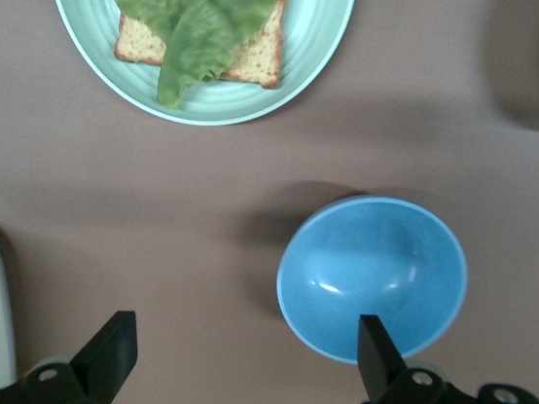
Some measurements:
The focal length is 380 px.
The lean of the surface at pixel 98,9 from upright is 64°.
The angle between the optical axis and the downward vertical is 18°.
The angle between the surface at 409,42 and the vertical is 90°.
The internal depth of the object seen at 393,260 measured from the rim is 4.9 cm.
